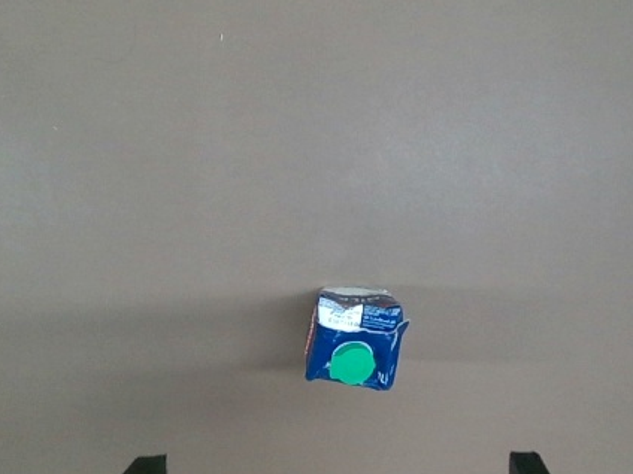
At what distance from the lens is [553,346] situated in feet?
2.039

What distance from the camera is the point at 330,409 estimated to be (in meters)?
0.644

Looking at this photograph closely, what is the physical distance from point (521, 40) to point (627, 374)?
0.392 meters

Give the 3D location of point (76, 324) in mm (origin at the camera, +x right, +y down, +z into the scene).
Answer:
(-262, 97, 662)

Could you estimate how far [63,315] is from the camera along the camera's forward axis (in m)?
0.663

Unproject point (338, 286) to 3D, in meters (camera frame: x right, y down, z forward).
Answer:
(0.025, 0.055, 0.639)

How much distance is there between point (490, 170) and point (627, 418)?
1.063ft

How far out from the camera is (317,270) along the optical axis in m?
0.640

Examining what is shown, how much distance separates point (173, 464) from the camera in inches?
26.00

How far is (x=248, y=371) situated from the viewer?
2.132 feet

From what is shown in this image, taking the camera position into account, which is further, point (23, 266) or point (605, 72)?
point (23, 266)

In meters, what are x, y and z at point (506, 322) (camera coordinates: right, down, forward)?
(0.213, 0.096, 0.625)

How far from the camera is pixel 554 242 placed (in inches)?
24.31

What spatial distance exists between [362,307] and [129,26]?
420 millimetres

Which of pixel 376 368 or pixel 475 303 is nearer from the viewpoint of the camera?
pixel 376 368

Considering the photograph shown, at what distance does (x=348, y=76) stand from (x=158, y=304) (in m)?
0.325

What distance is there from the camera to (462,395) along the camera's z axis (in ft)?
2.073

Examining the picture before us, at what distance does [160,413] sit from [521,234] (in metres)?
0.449

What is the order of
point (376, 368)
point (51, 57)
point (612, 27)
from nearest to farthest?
point (376, 368) < point (612, 27) < point (51, 57)

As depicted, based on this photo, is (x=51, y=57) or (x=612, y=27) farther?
(x=51, y=57)

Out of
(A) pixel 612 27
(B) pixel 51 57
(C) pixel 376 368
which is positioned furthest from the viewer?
(B) pixel 51 57

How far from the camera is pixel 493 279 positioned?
62.4cm

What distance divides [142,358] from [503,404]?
0.407 meters
